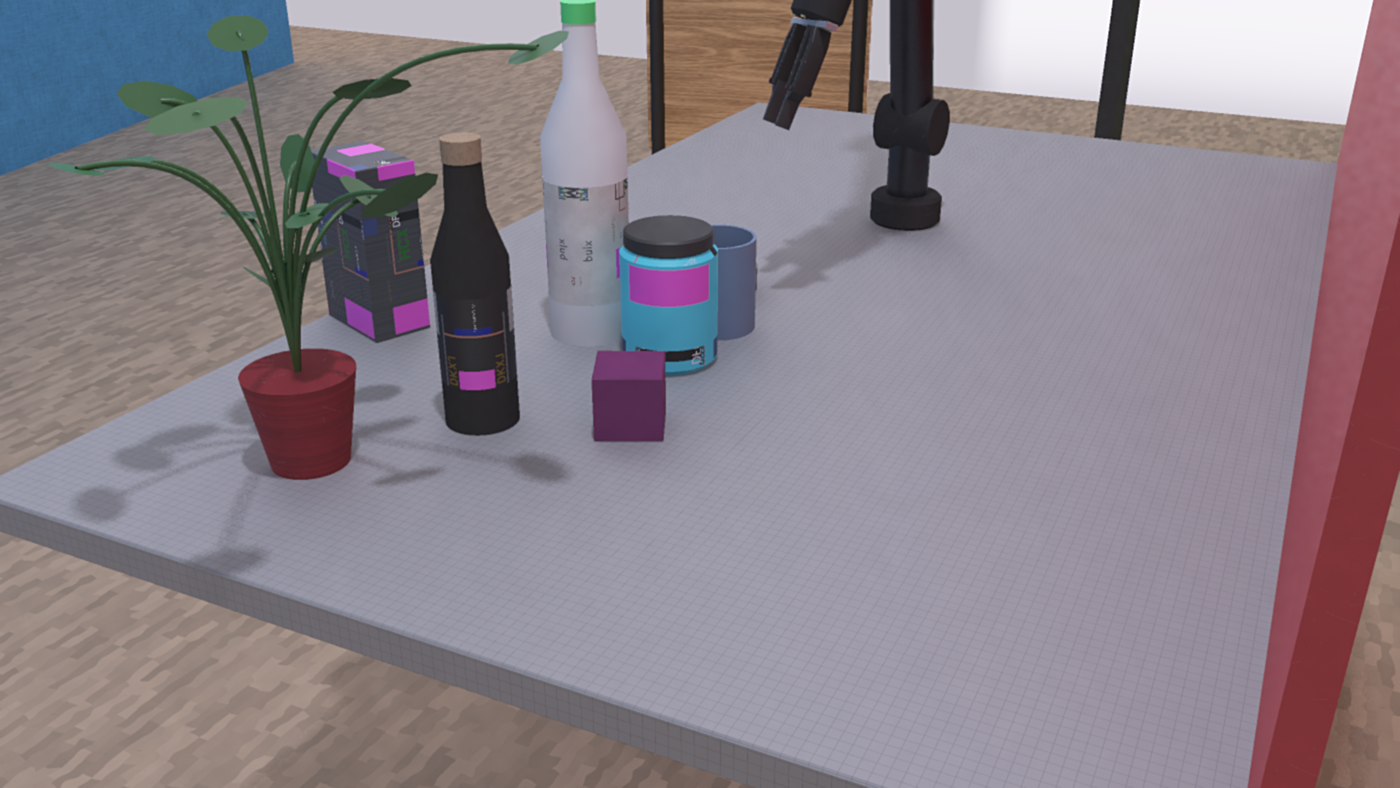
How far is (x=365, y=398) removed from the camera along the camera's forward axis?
3.511ft

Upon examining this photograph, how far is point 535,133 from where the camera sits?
15.517 ft

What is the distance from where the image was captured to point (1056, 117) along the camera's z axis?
16.259 ft

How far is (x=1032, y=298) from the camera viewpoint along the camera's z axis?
4.200 ft

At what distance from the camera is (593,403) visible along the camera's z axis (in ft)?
3.228

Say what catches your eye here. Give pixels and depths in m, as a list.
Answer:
- bottle (473, 300): 0.959 m

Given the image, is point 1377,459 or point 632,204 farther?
point 632,204

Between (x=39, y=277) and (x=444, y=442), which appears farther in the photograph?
(x=39, y=277)

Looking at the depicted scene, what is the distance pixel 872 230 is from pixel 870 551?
27.41 inches

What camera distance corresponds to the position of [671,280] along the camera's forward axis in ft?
3.505

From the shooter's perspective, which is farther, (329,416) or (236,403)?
(236,403)

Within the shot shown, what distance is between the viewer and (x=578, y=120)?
1090 millimetres

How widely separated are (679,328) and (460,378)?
201mm

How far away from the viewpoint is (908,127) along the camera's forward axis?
1.432 meters

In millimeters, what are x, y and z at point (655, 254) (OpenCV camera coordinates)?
(-37, -116, 1063)

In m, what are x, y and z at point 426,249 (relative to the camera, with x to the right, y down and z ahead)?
(-0.758, -0.401, 3.532)

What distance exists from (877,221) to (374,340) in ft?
2.019

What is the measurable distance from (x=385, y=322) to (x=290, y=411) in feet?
0.915
